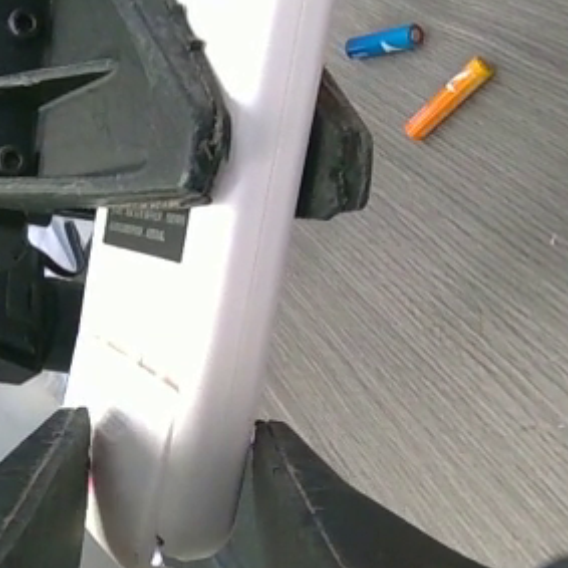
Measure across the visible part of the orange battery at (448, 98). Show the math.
Actual size ≈ 4.2 cm
Endpoints: (410, 135), (486, 63)
Apparent size = √((486 − 410)² + (135 − 63)²) = 105 px
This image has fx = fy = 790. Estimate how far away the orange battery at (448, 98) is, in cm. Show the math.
Depth = focal length × actual size ÷ apparent size = 790 × 4.2 ÷ 105 = 31.6 cm
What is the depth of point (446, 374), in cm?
32.2
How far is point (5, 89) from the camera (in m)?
0.16
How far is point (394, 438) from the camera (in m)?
0.34
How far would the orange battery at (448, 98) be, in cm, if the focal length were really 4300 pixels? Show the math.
Depth = focal length × actual size ÷ apparent size = 4300 × 4.2 ÷ 105 = 172.0 cm
